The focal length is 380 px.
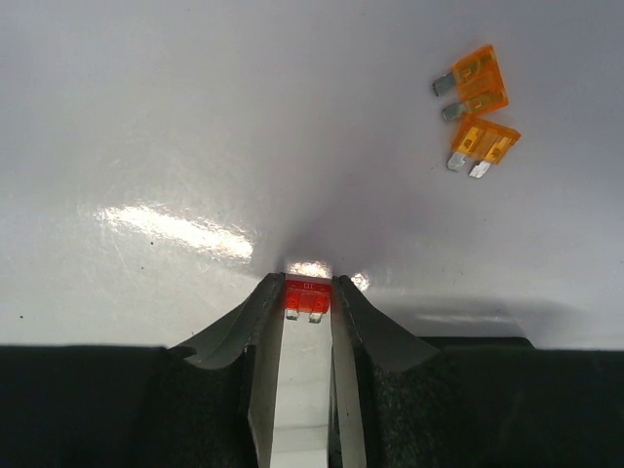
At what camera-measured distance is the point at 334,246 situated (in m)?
0.144

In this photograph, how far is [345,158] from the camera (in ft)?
0.423

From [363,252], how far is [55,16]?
0.400 ft

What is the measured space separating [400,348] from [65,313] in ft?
0.482

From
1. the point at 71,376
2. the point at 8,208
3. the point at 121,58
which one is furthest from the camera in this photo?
the point at 8,208

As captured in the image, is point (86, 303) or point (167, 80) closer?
point (167, 80)

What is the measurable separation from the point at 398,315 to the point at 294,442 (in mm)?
93

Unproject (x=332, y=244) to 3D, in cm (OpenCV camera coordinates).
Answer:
(0.7, 0.3, 14.4)

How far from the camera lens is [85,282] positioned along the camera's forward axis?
152mm

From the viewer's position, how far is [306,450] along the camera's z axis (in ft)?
0.651

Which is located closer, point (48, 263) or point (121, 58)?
point (121, 58)

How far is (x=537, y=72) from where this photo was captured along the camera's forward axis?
11.6cm

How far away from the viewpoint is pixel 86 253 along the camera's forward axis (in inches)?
5.74

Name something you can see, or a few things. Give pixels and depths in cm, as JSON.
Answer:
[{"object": "tiny red fuse", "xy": [307, 295], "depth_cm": 14.9}]

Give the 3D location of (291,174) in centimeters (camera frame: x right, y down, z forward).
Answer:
(-0.8, -2.1, 13.1)

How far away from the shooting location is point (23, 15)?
0.361ft

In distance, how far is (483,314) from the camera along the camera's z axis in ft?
0.519

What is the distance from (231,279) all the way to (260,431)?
0.081 m
